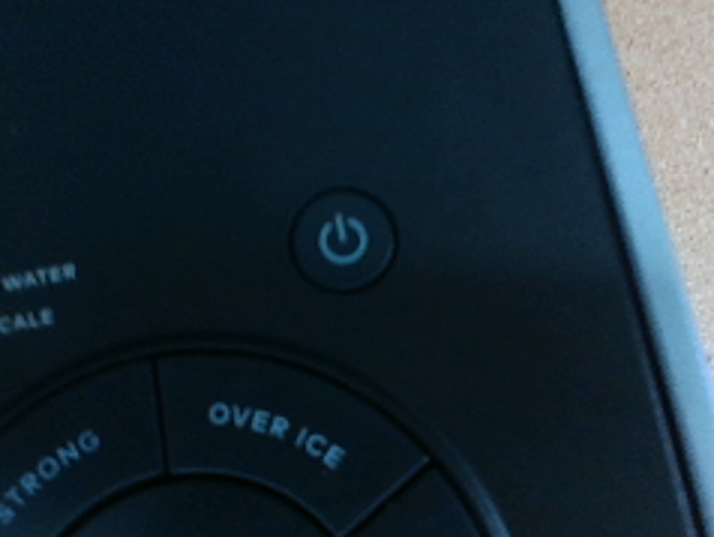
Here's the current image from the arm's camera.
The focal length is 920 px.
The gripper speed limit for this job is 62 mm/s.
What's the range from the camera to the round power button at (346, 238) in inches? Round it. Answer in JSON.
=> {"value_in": 4}
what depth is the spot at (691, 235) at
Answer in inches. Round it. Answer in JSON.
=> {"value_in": 16}
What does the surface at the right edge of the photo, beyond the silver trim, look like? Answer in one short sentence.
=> It is tan with a fine speckled pattern.
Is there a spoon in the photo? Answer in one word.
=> No
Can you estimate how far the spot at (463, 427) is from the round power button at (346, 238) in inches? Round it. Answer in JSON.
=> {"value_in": 1}
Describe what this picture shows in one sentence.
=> It is a close-up of a dark appliance control panel with a round power button and curved, labelled buttons below it, next to a light-coloured surface.
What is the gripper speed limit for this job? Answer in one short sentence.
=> The gripper speed limit is 62 mm/s.
